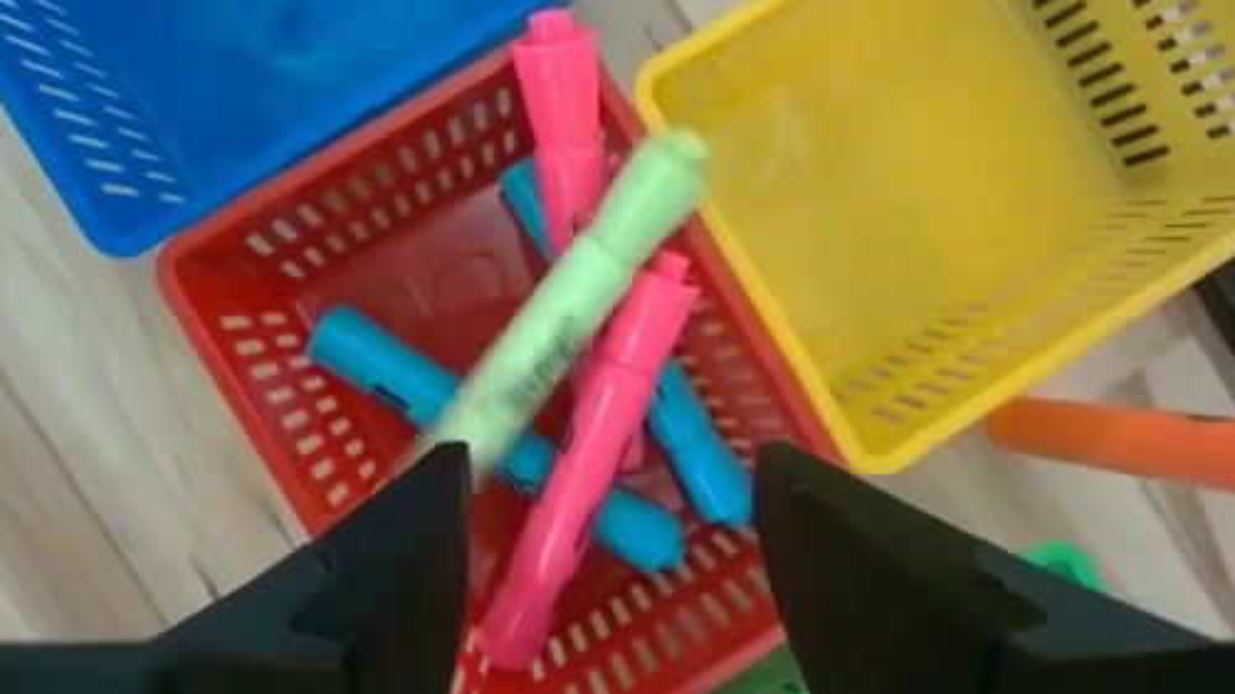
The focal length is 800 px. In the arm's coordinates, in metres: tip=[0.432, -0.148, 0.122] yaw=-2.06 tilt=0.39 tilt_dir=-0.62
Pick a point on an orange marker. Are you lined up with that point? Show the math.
Orange marker: at (1152, 450)
Spot straight below the gripper: (549, 406)
Offset right in the picture ≈ 0.142 m
Offset up in the picture ≈ -0.008 m
Picture right, in the arm's axes = (cos(yaw), sin(yaw)) = (cos(-2.06), sin(-2.06)) = (-0.470, -0.883)
Picture up, in the arm's axes = (-sin(yaw), cos(yaw)) = (0.883, -0.470)
Move = offset right × picture right + offset up × picture up = 0.142 × (-0.470, -0.883) + (-0.008) × (0.883, -0.470) = (-0.074, -0.122) m
Goal = tip + move = (0.432, -0.148) + (-0.074, -0.122) = (0.358, -0.270) m
Distance to move = √((-0.074)² + (-0.122)²) = 0.143 m
Lined up (within 0.02 m)? 0.143 ≥ 0.02, so no
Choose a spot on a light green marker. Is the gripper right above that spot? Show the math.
Light green marker: at (571, 290)
Spot straight below the gripper: (549, 406)
Offset right in the picture ≈ 0.001 m
Offset up in the picture ≈ 0.029 m
Picture right, in the arm's axes = (cos(yaw), sin(yaw)) = (cos(-2.06), sin(-2.06)) = (-0.470, -0.883)
Picture up, in the arm's axes = (-sin(yaw), cos(yaw)) = (0.883, -0.470)
Move = offset right × picture right + offset up × picture up = 0.001 × (-0.470, -0.883) + 0.029 × (0.883, -0.470) = (0.025, -0.015) m
Goal = tip + move = (0.432, -0.148) + (0.025, -0.015) = (0.457, -0.163) m
Distance to move = √(0.025² + (-0.015)²) = 0.029 m
Lined up (within 0.02 m)? 0.029 ≥ 0.02, so no
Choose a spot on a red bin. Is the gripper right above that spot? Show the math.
Red bin: at (275, 339)
Spot straight below the gripper: (549, 406)
Offset right in the picture ≈ -0.073 m
Offset up in the picture ≈ 0.019 m
Picture right, in the arm's axes = (cos(yaw), sin(yaw)) = (cos(-2.06), sin(-2.06)) = (-0.470, -0.883)
Picture up, in the arm's axes = (-sin(yaw), cos(yaw)) = (0.883, -0.470)
Move = offset right × picture right + offset up × picture up = -0.073 × (-0.470, -0.883) + 0.019 × (0.883, -0.470) = (0.051, 0.056) m
Goal = tip + move = (0.432, -0.148) + (0.051, 0.056) = (0.483, -0.092) m
Distance to move = √(0.051² + 0.056²) = 0.076 m
Lined up (within 0.02 m)? 0.076 ≥ 0.02, so no
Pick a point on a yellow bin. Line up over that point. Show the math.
Yellow bin: at (979, 156)
Spot straight below the gripper: (549, 406)
Offset right in the picture ≈ 0.134 m
Offset up in the picture ≈ 0.077 m
Picture right, in the arm's axes = (cos(yaw), sin(yaw)) = (cos(-2.06), sin(-2.06)) = (-0.470, -0.883)
Picture up, in the arm's axes = (-sin(yaw), cos(yaw)) = (0.883, -0.470)
Move = offset right × picture right + offset up × picture up = 0.134 × (-0.470, -0.883) + 0.077 × (0.883, -0.470) = (0.005, -0.155) m
Goal = tip + move = (0.432, -0.148) + (0.005, -0.155) = (0.437, -0.303) m
Distance to move = √(0.005² + (-0.155)²) = 0.155 m
Lined up before moving (within 0.02 m)? 0.155 ≥ 0.02, so no
